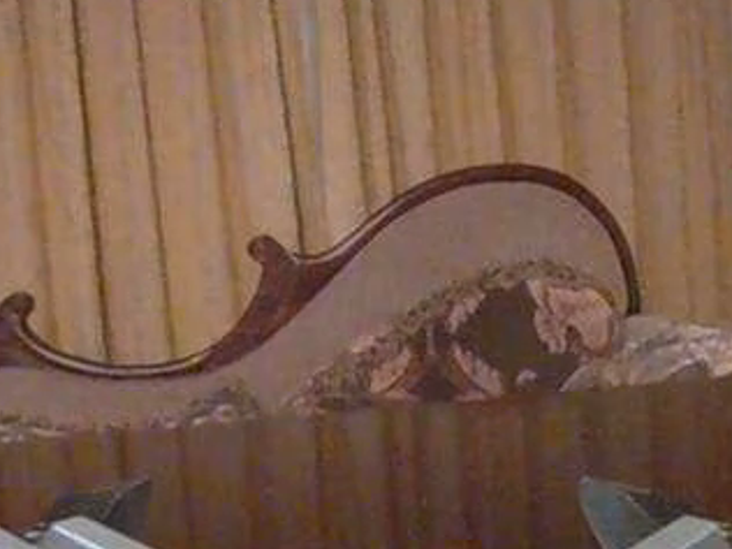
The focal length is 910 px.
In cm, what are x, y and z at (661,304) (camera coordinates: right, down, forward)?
(83.4, 8.6, 260.3)

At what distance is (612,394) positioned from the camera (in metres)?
0.816

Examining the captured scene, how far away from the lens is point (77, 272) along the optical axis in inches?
97.81

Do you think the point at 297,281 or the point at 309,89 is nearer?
the point at 297,281

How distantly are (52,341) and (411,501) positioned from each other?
211.4cm

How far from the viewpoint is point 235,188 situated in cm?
249.7

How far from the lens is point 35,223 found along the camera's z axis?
246.9 cm

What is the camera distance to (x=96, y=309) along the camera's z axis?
8.182ft

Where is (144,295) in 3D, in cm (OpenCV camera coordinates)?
(-61.8, 5.8, 250.4)

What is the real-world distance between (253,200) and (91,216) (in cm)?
45.3

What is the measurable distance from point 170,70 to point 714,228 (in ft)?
5.195

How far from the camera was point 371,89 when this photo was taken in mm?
2510

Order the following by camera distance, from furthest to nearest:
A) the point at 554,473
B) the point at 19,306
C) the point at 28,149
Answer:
the point at 28,149 > the point at 19,306 > the point at 554,473

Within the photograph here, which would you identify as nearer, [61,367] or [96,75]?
[61,367]

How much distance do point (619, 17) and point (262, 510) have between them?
2.290 m

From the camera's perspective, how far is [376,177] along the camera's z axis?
2521 millimetres

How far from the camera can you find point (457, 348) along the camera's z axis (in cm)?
173.2

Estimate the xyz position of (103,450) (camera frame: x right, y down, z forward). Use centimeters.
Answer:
(-22.4, 15.0, 76.0)

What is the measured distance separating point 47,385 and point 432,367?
848 millimetres

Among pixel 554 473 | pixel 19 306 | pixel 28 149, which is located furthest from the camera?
pixel 28 149

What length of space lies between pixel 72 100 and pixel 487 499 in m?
2.171

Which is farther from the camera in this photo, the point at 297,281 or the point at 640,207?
the point at 640,207

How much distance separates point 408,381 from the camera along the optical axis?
1725mm
